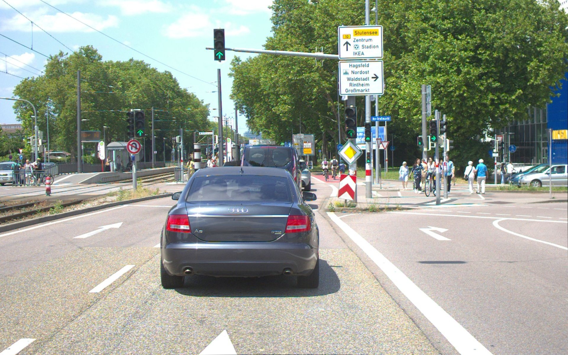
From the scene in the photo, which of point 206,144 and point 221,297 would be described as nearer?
point 221,297

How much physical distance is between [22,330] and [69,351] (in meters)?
1.12

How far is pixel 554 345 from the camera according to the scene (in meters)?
8.41

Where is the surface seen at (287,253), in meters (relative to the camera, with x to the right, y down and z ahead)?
(0.06, 0.84, 10.68)

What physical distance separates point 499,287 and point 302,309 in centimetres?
301

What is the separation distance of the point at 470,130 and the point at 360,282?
212 ft

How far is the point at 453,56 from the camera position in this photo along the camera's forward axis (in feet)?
245

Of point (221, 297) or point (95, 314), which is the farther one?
point (221, 297)

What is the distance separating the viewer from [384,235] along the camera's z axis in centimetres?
2043

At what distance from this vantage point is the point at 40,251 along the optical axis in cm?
1638

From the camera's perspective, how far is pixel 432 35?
251 feet

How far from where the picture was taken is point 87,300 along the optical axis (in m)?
10.9

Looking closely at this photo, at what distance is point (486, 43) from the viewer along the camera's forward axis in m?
74.8

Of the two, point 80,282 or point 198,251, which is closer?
point 198,251

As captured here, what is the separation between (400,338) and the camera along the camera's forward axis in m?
8.66

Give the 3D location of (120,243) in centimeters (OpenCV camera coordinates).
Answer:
(-290, 124, 1814)

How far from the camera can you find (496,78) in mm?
75326

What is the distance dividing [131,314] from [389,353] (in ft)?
9.95

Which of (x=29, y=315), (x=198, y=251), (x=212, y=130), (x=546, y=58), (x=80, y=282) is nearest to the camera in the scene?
(x=29, y=315)

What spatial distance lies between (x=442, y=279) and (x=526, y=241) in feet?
23.2

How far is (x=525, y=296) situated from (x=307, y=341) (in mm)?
3800

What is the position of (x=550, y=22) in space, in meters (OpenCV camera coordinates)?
(20.32, -11.38, 76.89)

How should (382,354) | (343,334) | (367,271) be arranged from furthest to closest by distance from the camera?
(367,271) > (343,334) > (382,354)
